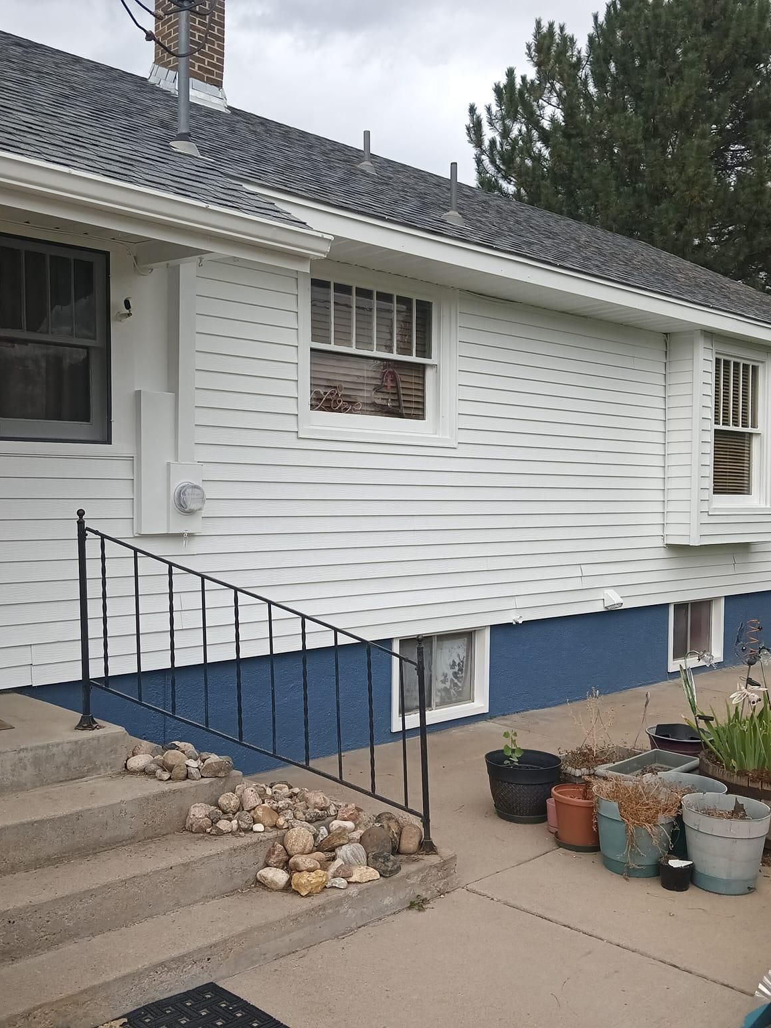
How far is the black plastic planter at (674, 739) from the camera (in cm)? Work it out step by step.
Edge pixels: (646, 731), (702, 743)
True span ≈ 31.7 cm
Apparent span = sqrt((702 - 646)^2 + (743 - 731)^2) = 57 px
Focal length ≈ 1020 px
Distance = focal length * true span / apparent span = 1020 * 31.7 / 57 = 567.3 cm
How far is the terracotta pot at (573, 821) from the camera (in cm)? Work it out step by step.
Edge pixels: (571, 783), (578, 852)
True span ≈ 33.6 cm
Apparent span = sqrt((578 - 571)^2 + (852 - 783)^2) = 69 px
Distance = focal length * true span / apparent span = 1020 * 33.6 / 69 = 496.7 cm
